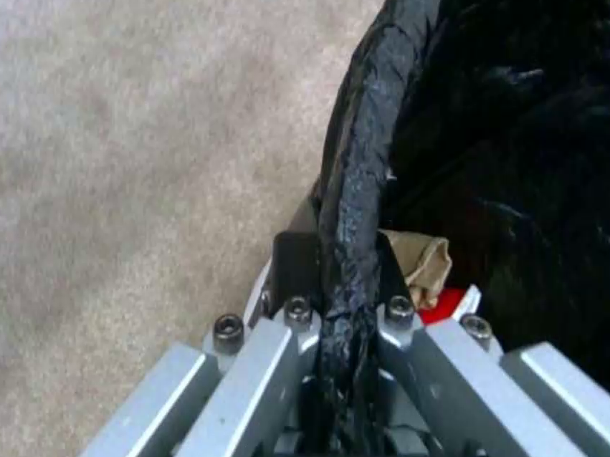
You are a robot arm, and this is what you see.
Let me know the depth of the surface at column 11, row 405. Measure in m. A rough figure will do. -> 0.26 m
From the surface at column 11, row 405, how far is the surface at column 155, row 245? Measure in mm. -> 143 mm
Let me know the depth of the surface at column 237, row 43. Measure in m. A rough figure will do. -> 0.42 m
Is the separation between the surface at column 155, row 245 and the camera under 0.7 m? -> Yep
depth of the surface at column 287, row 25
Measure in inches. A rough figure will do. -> 18 in
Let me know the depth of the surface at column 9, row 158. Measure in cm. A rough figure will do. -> 30 cm
